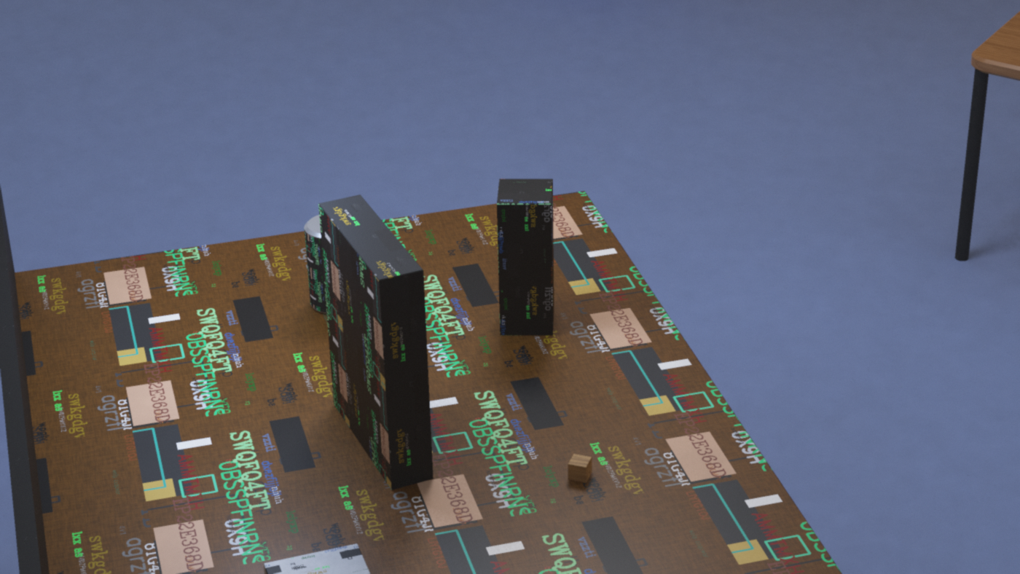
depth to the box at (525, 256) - 253 centimetres
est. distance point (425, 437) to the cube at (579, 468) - 18 centimetres
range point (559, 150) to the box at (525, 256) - 215 centimetres
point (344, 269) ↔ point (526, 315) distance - 37 centimetres
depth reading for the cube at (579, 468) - 229 centimetres
